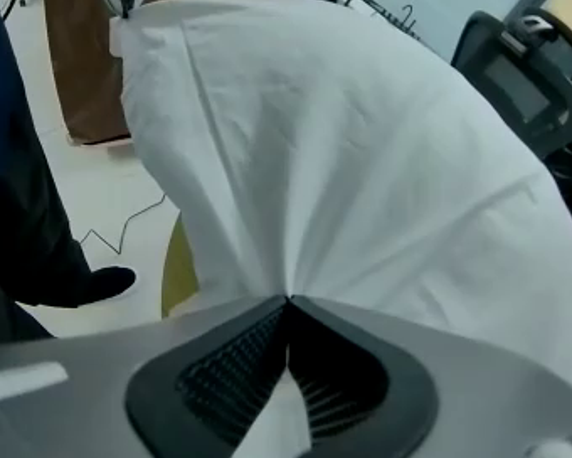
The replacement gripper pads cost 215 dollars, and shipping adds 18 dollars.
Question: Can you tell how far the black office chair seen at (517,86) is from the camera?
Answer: about 45.4 cm

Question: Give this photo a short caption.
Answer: Robot gripper pinching white fabric in a room

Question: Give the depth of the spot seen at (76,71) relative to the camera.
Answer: about 49.4 cm

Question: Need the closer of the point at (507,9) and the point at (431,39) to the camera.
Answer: the point at (507,9)

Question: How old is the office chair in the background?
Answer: The photo can't show how old the chair is.

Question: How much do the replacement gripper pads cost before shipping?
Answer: 215 dollars

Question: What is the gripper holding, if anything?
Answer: A piece of white fabric

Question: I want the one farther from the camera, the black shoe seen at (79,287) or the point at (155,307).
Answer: the point at (155,307)

